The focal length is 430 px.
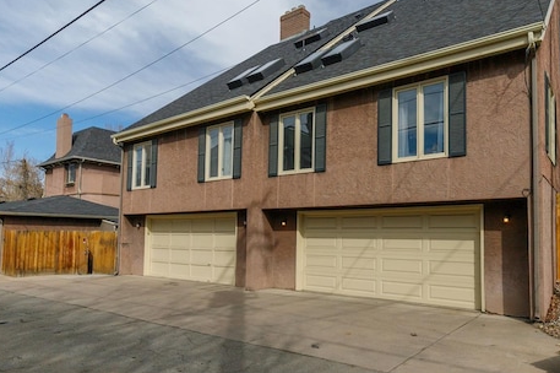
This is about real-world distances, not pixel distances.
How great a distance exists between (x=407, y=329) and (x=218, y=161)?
7.87m

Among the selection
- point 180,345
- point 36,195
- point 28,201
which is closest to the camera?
point 180,345

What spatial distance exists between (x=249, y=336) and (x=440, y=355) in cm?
292

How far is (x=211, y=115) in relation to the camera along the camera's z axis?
510 inches

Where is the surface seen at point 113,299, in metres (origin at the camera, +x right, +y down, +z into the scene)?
(-3.97, 2.73, 10.74)

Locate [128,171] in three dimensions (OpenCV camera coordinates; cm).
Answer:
(-554, -56, 1647)

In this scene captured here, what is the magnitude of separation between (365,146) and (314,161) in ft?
4.98

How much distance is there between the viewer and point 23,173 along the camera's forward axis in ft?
139

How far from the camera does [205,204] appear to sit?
13.2 m

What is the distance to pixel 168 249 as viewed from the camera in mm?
15241

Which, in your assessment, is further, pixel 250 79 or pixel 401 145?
pixel 250 79

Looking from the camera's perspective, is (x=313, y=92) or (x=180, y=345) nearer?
(x=180, y=345)

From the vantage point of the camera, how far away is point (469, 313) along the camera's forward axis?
8.04m

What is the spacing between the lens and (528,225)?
7253mm

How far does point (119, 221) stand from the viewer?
1655 centimetres

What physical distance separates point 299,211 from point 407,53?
4.73m

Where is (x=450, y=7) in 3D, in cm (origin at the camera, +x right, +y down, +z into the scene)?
(456, -477, 1125)

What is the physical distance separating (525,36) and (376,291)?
19.8ft

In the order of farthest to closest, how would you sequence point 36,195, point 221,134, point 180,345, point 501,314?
point 36,195 > point 221,134 > point 501,314 > point 180,345

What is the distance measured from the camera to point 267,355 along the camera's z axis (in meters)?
5.83

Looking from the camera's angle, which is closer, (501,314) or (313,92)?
(501,314)

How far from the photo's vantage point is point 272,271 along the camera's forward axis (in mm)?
11872

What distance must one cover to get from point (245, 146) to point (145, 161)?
5370 millimetres
